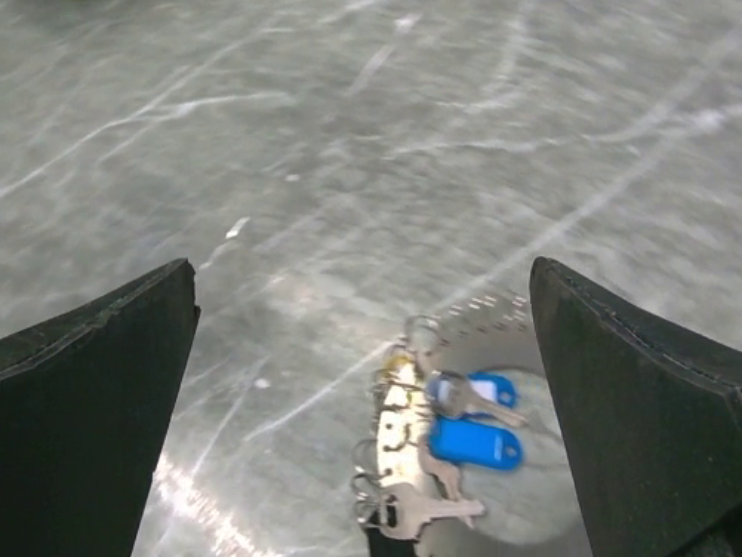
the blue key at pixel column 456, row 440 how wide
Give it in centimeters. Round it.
around 2 centimeters
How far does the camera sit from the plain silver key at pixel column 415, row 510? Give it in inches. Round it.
around 11 inches
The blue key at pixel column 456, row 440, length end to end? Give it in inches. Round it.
around 2 inches
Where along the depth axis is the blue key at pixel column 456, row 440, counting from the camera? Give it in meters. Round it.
around 0.30 meters
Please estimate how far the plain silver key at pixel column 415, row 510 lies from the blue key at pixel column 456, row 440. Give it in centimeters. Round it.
around 4 centimeters
